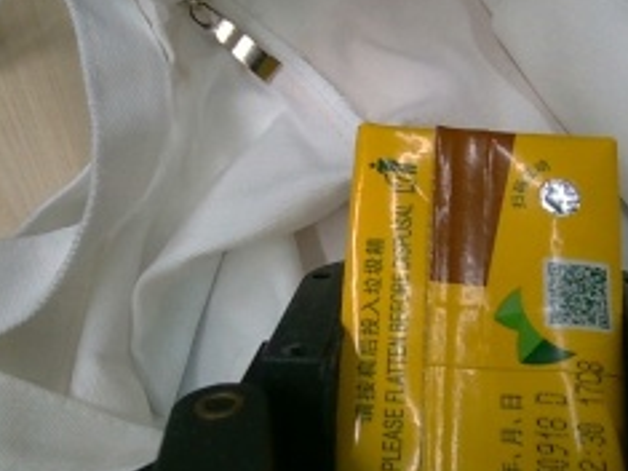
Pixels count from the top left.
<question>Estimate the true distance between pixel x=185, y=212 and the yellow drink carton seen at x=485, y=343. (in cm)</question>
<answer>approx. 13 cm</answer>
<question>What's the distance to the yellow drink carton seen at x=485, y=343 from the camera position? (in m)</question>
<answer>approx. 0.07 m</answer>
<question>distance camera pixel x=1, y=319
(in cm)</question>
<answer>approx. 15 cm</answer>
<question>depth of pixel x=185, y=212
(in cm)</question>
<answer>approx. 18 cm</answer>
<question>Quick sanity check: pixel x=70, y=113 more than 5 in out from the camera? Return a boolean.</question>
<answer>true</answer>
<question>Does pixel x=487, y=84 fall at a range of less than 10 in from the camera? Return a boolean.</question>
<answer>true</answer>
